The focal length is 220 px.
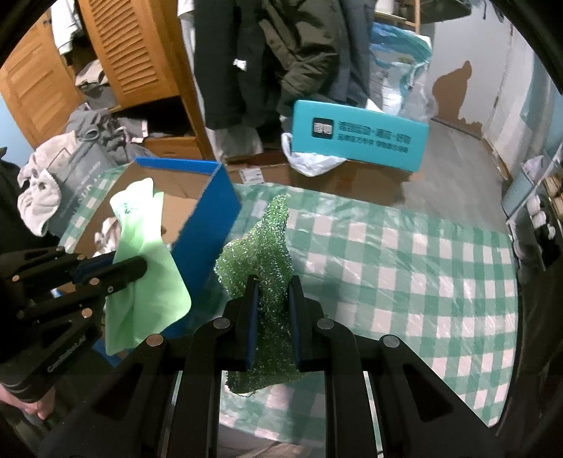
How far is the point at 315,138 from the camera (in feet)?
1.614

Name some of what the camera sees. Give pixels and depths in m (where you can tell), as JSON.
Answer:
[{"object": "glittery dark green scouring cloth", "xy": [260, 261], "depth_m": 0.121}, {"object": "wooden louvred cabinet", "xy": [116, 63]}, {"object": "green checked tablecloth", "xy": [405, 268], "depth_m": 0.303}]

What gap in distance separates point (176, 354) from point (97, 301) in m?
0.077

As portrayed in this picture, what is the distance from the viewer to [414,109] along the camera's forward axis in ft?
1.330

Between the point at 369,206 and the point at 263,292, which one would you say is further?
the point at 369,206

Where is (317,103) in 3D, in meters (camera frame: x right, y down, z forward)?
(0.102, -0.287, 0.434)

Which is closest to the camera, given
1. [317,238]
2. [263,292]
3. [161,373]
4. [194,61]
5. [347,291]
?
[161,373]

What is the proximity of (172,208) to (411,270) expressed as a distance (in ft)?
1.508

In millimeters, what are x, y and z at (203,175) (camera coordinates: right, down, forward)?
(-110, -83, 328)

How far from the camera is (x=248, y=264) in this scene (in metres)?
0.137

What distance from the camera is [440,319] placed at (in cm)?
24.9

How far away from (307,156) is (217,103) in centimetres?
29.7

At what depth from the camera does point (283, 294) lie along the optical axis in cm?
11.2

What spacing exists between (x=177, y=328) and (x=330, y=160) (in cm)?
48.1

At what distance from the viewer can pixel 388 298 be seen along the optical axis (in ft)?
0.939

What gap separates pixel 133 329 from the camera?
0.130 meters

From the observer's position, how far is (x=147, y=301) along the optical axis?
0.457 feet

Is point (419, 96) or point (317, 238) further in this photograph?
point (419, 96)
